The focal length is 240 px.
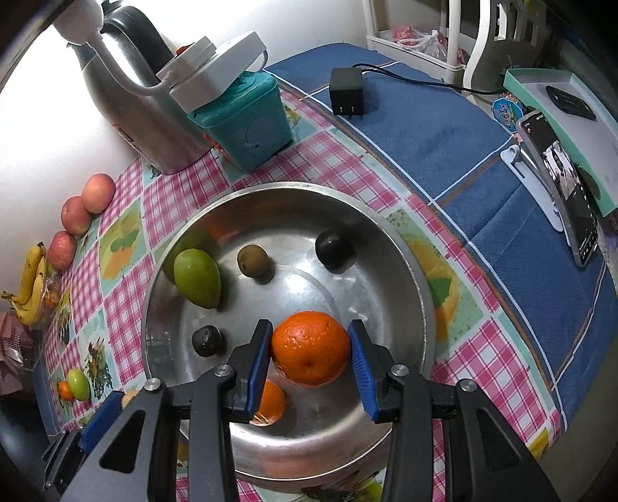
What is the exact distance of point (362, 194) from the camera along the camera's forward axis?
0.199 meters

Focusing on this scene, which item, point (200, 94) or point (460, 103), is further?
point (460, 103)

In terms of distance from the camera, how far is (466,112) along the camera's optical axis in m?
0.206

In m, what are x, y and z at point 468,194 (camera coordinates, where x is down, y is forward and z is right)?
(-0.066, 0.177, 0.149)

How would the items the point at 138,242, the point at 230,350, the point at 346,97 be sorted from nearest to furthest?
the point at 230,350, the point at 346,97, the point at 138,242

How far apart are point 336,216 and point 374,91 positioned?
0.216 m

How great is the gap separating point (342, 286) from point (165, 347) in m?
0.167

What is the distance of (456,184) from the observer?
0.183 m

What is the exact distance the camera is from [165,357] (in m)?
0.175

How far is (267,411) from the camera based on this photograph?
5.30 inches

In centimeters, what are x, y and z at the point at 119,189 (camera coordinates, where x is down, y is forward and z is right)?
(-14.0, 31.3, -34.4)

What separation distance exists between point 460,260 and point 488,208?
0.217ft

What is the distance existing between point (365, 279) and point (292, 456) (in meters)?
0.148

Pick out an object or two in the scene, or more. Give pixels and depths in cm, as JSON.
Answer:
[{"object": "bowl", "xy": [410, 255], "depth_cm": 14.2}, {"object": "orange", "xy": [310, 348], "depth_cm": 9.8}]

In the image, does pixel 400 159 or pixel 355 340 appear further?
pixel 400 159

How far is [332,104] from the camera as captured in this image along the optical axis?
22.3cm

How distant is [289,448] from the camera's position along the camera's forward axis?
0.142 meters

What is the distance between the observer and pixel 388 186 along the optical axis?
196mm
